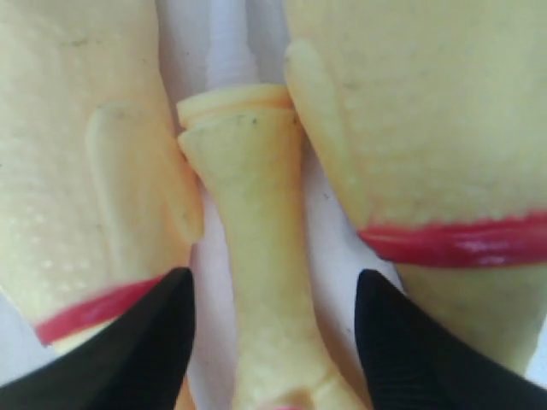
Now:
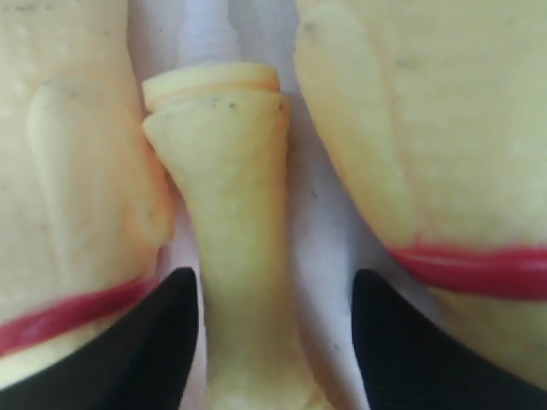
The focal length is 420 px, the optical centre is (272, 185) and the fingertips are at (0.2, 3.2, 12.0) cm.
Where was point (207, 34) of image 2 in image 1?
[230, 59]
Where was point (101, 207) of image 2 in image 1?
[145, 209]
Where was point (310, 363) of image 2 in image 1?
[325, 344]
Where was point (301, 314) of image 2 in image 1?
[318, 301]
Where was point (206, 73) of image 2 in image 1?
[230, 94]
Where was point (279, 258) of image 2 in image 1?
[297, 251]
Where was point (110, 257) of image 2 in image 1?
[155, 252]
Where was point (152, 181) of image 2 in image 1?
[186, 186]
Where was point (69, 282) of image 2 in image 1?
[122, 273]
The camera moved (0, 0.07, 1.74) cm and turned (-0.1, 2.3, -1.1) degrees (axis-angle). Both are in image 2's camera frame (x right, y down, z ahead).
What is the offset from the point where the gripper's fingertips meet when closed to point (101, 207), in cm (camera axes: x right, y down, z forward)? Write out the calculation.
In image 1: (145, 209)
Lens distortion: small
Without the rotation = (145, 209) rotated by (0.1, -2.3, 1.1) degrees = (126, 206)
Shift in x = 126 - 101 = 25 px
Pixels from centre = 126 - 272 = -146 px
Depth = (focal length * move right - pixels from centre * move ahead) / shift = (420 * 0 - (-146) * 1.74) / 25 = (0 - (-254.04)) / 25 = 254.04 / 25 = 10.2 cm
Right of the camera = (x - centre x) * depth / focal length = (101 - 272) * 10.2 / 420 = -4.2 cm
Down from the camera = (y - centre y) * depth / focal length = (207 - 185) * 10.2 / 420 = 0.5 cm
From the fingertips = (right, down, depth) - fingertips = (-4.2, 0.5, 10.2) - (0.2, 3.2, 12.0) = (-4.4, -2.7, -1.8) cm
Would the fingertips close on that exact spot? no
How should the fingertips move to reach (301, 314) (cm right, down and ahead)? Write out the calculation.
In image 1: (318, 301)
Lens distortion: small
Without the rotation = (318, 301) rotated by (0.1, -2.3, 1.1) degrees = (299, 301)
Shift in y = 301 - 314 = -13 px
Pixels from centre = 301 - 185 = 116 px
Depth = (focal length * move down - pixels from centre * move ahead) / shift = (420 * 0.07 - 116 * 1.74) / (-13) = (29.4 - 201.84) / (-13) = -172.44 / (-13) = 13.3 cm
Right of the camera = (x - centre x) * depth / focal length = (301 - 272) * 13.3 / 420 = 0.9 cm
Down from the camera = (y - centre y) * depth / focal length = (314 - 185) * 13.3 / 420 = 4.1 cm
From the fingertips = (right, down, depth) - fingertips = (0.9, 4.1, 13.3) - (0.2, 3.2, 12.0) = (0.7, 0.9, 1.3) cm
Would the fingertips close on that exact spot? maybe
